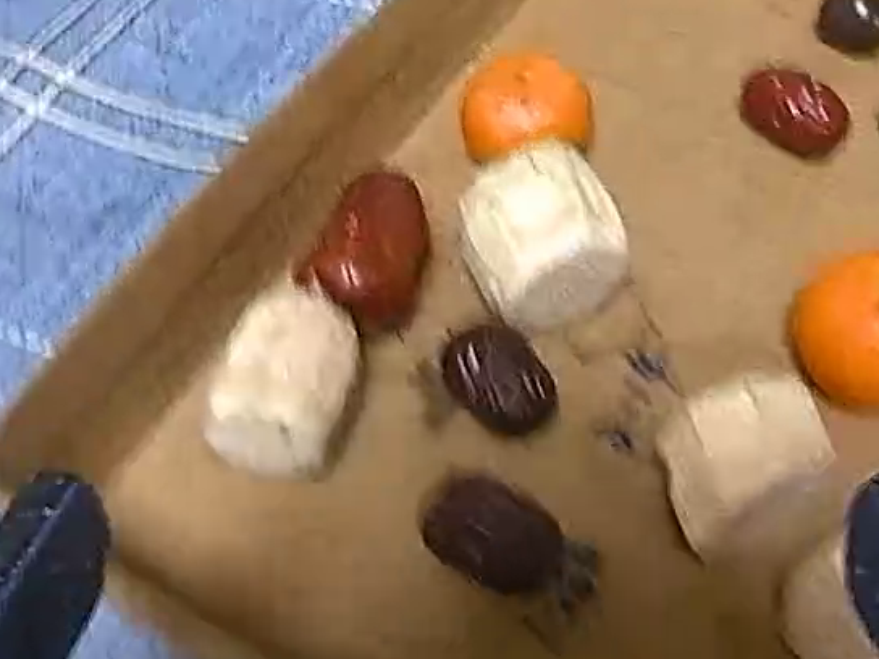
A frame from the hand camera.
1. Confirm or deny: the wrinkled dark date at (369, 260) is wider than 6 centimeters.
no
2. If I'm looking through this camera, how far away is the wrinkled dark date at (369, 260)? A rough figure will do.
about 21 centimeters
